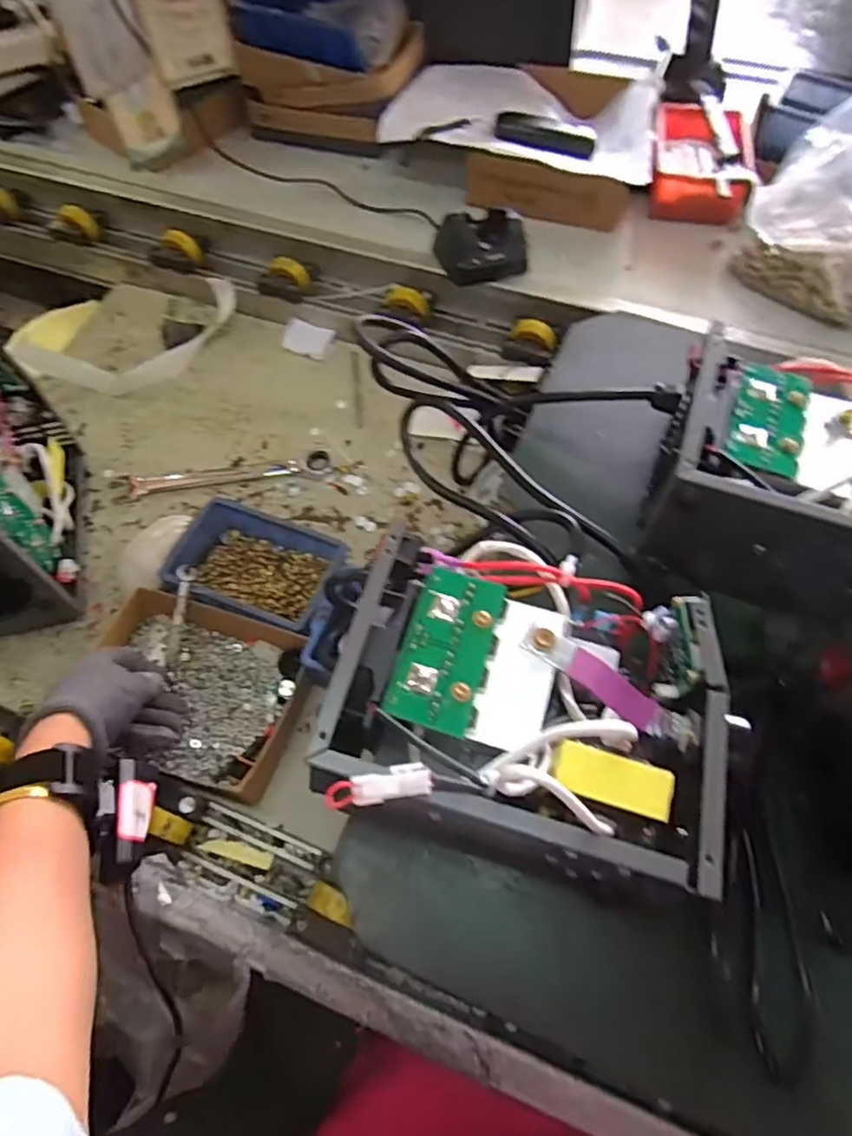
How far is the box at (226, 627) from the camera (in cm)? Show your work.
Opposite edges: (100, 642), (301, 717)
True span across the line of sight: about 17.8 cm
Span in pixels = sqrt((301 - 100)^2 + (717 - 642)^2) = 215 px
Focal length: about 640 px
Depth = focal length * true span / span in pixels = 640 * 17.8 / 215 = 53.0 cm
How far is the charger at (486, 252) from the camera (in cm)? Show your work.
Opposite edges: (432, 247), (527, 247)
True span across the line of sight: about 9.8 cm
Span in pixels = 527 - 432 = 95 px
Depth = focal length * true span / span in pixels = 640 * 9.8 / 95 = 66.0 cm
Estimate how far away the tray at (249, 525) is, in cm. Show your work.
Opposite edges: (191, 519), (342, 567)
True span across the line of sight: about 14.6 cm
Span in pixels = sqrt((342 - 191)^2 + (567 - 519)^2) = 158 px
Depth = focal length * true span / span in pixels = 640 * 14.6 / 158 = 59.1 cm
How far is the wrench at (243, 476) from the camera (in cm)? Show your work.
Opposite edges: (128, 491), (332, 462)
True span across the line of sight: about 21.4 cm
Span in pixels = sqrt((332 - 128)^2 + (491 - 462)^2) = 206 px
Depth = focal length * true span / span in pixels = 640 * 21.4 / 206 = 66.5 cm
